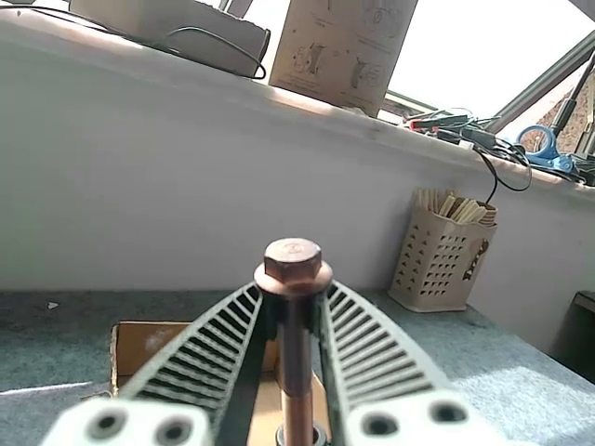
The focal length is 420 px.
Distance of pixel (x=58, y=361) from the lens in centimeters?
35.4cm

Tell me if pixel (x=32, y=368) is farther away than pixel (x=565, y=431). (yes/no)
no

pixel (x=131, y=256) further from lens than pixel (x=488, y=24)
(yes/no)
no

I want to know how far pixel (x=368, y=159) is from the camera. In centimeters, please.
61.0cm

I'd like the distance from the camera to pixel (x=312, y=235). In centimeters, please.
61.1cm

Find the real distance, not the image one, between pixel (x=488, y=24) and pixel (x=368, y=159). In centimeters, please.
68.4cm

